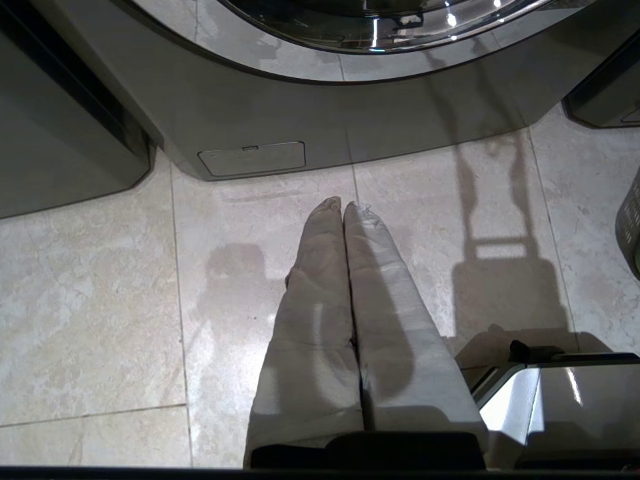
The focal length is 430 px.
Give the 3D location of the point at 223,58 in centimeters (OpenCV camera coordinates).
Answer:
(-9.6, -17.8, 42.5)

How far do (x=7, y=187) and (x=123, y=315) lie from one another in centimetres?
27.4

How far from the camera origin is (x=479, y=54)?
49.0 cm

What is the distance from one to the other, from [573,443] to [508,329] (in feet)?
0.922

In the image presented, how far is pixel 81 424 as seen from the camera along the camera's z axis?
0.720 m

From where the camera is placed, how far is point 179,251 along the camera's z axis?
30.47 inches

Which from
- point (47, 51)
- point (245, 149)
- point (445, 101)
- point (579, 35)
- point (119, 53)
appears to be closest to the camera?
point (119, 53)

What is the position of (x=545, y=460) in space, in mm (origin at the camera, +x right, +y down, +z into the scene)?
(246, 242, 483)

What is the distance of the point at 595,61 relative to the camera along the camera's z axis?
2.000 ft

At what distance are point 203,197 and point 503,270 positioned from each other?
1.805 ft

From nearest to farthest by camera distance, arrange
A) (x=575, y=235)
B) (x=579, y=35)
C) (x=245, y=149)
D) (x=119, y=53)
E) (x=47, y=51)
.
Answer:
(x=119, y=53) < (x=47, y=51) < (x=579, y=35) < (x=245, y=149) < (x=575, y=235)

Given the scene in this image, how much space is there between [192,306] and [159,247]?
0.122m

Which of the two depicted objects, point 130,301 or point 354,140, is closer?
point 354,140

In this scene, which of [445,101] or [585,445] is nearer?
[585,445]

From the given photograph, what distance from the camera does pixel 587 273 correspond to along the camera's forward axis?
771 mm

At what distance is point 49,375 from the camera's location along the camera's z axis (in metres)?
0.736

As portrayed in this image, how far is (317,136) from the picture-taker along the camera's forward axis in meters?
0.647

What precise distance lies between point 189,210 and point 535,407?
61.2 cm

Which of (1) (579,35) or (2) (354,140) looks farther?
(2) (354,140)

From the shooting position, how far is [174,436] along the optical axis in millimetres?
715

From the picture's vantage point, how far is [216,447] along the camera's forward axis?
71.1 cm

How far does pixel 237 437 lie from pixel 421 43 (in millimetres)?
639

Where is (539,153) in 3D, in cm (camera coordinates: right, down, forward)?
(39.9, -15.8, 81.3)
